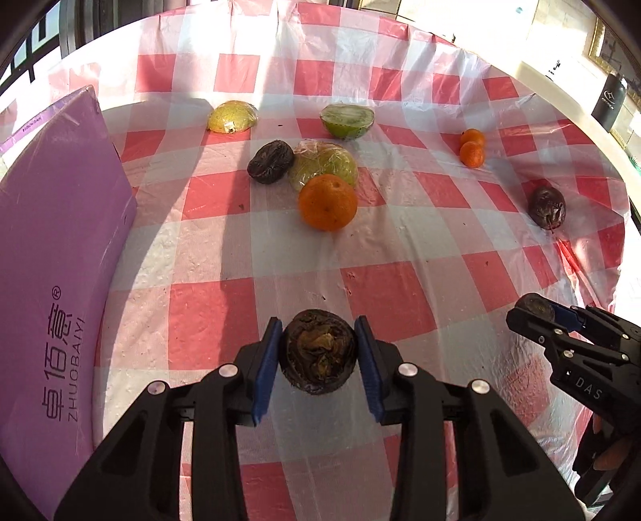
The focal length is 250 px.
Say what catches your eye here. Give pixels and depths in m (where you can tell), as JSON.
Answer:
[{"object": "wrapped green fruit", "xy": [323, 164], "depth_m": 0.180}, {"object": "dark wrinkled passion fruit", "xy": [318, 363], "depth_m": 0.095}, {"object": "dark bottle", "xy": [608, 102]}, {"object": "purple box", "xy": [52, 256]}]

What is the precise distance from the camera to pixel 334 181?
162 millimetres

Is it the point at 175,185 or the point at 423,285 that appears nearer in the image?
the point at 423,285

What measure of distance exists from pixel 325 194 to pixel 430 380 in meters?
0.126

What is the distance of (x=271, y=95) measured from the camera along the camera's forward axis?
0.272 m

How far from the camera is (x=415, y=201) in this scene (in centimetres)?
21.6

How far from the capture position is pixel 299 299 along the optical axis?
149 mm

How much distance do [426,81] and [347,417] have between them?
43.5cm

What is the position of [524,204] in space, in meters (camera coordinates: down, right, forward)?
(-0.089, 0.310, 0.271)

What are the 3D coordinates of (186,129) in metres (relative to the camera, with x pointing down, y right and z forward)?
(-0.167, -0.166, 0.242)

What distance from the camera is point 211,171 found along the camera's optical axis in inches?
7.97

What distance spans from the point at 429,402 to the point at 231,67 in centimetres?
35.8

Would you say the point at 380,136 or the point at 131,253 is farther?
the point at 380,136

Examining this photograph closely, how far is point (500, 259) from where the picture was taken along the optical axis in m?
0.197

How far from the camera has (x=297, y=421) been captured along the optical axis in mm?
111

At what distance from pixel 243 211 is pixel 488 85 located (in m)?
0.445

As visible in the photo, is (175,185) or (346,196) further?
(175,185)

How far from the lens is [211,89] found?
9.29 inches
